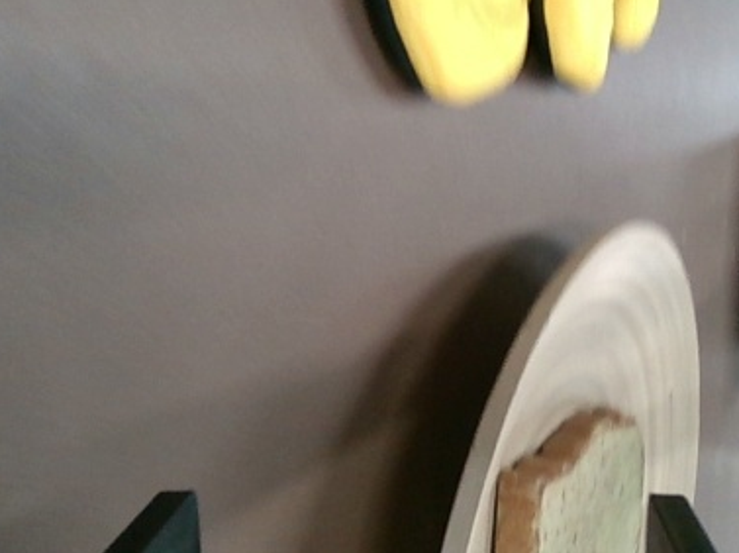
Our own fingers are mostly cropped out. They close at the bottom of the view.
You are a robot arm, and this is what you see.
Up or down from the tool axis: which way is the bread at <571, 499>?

down

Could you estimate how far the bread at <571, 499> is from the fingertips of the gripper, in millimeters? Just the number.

145

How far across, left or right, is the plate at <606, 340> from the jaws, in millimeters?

right 72

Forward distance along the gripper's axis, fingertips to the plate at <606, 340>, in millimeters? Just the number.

183

